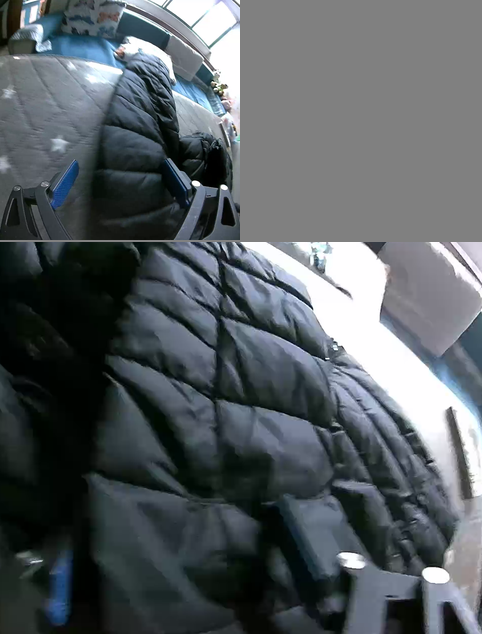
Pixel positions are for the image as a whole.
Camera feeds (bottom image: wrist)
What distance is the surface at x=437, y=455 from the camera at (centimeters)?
43.5 centimeters
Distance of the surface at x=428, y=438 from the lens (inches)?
17.0 inches
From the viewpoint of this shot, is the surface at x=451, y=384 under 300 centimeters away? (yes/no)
yes
